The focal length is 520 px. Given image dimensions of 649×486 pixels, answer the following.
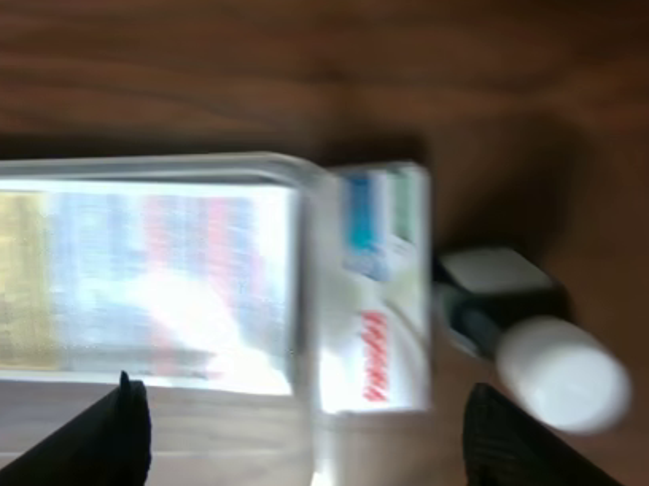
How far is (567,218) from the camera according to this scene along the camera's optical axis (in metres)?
0.258

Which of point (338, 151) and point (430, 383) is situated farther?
point (430, 383)

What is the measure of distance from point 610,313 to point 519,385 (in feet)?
0.439

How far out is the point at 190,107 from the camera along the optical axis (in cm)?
24.5

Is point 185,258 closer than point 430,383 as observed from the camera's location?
Yes

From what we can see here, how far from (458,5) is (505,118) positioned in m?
0.056

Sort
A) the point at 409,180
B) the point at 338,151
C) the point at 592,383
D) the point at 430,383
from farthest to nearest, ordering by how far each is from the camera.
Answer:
the point at 430,383 → the point at 338,151 → the point at 409,180 → the point at 592,383

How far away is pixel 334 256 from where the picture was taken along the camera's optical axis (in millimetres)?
238

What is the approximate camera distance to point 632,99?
0.800ft

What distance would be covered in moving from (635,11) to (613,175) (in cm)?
7.4

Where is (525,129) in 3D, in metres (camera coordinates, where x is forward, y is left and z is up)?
(0.247, -0.096, 0.054)

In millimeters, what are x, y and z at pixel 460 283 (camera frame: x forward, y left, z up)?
(223, -58, -17)

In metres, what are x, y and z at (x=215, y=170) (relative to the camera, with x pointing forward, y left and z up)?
(0.243, 0.052, 0.034)

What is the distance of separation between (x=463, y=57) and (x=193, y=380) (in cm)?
20.0

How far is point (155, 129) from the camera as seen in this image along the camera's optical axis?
0.248 m

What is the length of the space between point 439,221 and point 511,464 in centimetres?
18.7

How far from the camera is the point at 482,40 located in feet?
0.781

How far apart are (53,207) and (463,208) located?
19.7 centimetres

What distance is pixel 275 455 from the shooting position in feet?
0.955

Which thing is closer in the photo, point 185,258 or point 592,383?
point 592,383

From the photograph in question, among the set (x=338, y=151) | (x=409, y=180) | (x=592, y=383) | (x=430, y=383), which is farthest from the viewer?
(x=430, y=383)

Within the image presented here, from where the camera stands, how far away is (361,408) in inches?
10.23

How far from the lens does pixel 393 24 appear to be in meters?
0.236
